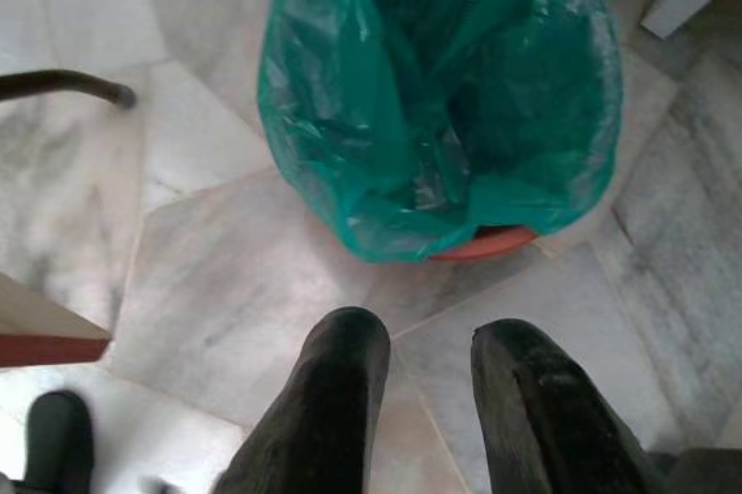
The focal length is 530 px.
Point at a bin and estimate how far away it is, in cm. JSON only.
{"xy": [438, 117], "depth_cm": 60.0}
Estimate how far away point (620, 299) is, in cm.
67.5
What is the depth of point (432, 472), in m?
0.652
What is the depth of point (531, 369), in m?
0.072
